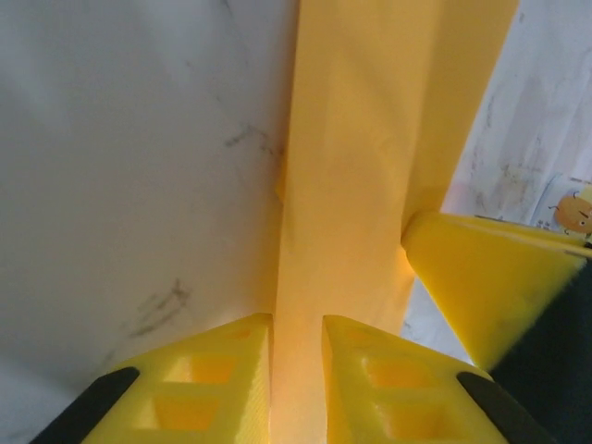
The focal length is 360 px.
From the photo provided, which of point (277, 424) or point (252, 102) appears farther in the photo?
point (277, 424)

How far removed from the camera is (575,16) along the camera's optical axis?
188mm

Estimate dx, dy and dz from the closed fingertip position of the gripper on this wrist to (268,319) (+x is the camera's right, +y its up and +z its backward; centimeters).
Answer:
(-0.7, 0.6, 0.9)

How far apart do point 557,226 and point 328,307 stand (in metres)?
0.28

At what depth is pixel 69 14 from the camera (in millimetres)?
44

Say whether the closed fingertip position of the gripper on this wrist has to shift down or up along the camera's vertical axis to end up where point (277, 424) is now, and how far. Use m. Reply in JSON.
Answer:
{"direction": "down", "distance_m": 0.039}

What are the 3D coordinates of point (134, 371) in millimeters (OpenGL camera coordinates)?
(-28, -27, -63)

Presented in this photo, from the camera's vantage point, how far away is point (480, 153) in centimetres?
16.4

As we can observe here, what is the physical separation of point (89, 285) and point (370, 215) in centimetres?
8.0

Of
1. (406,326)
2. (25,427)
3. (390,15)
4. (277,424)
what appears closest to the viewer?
(25,427)

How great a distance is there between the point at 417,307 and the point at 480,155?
7.8 centimetres

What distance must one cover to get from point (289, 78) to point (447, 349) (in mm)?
259

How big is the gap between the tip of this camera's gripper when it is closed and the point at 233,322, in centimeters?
2.0

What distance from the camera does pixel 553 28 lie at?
0.562ft

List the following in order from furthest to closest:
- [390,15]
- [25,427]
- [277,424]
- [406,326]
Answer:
1. [406,326]
2. [277,424]
3. [390,15]
4. [25,427]

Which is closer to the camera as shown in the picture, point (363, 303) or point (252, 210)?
point (252, 210)

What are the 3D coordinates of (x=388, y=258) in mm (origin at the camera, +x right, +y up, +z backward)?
(35, -14, -134)

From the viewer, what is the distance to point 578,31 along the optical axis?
20.2cm

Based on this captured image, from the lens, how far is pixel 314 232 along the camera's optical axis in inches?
3.80

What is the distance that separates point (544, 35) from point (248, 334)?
189 millimetres

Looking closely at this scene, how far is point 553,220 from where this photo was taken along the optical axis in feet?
0.98

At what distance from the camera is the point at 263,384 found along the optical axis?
0.248 ft

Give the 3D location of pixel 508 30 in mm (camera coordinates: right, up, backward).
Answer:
(81, 72, -136)

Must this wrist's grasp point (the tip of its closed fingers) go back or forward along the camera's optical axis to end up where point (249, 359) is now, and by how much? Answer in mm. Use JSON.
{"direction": "back", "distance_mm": 27}

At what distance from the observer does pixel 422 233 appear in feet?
0.39

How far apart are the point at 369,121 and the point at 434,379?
0.06 m

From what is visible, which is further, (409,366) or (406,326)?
(406,326)
